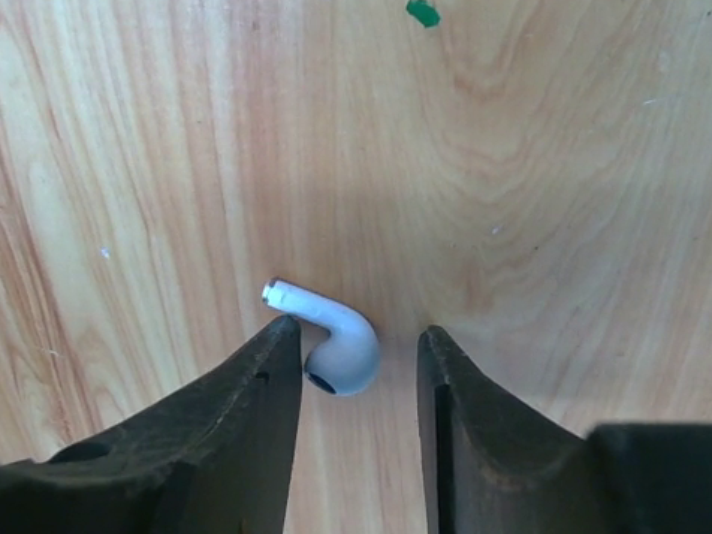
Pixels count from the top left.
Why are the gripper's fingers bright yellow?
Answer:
They aren't yellow; they're black.
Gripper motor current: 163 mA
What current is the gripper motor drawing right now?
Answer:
163 mA.
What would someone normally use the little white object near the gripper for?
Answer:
It's an earbud, used for listening to audio such as music or calls.
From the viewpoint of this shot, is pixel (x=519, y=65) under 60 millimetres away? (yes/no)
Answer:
No.
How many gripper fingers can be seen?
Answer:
Two.
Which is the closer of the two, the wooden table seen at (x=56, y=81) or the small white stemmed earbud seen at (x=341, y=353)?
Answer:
The wooden table.
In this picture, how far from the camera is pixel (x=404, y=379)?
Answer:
About 159 millimetres.
